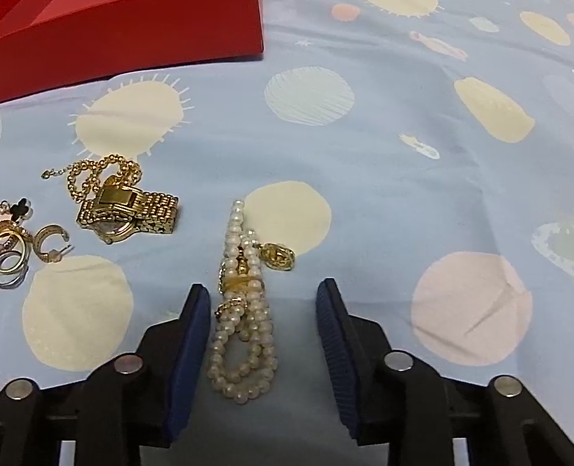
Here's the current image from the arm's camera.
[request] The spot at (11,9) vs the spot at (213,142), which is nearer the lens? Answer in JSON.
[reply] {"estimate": "spot at (213,142)"}
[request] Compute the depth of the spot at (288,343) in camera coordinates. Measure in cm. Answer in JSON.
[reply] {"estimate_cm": 12.0}
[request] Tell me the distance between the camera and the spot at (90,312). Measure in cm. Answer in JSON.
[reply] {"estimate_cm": 12.6}
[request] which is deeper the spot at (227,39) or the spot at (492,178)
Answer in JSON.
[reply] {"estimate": "spot at (227,39)"}
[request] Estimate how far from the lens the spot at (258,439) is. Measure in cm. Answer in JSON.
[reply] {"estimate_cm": 10.4}
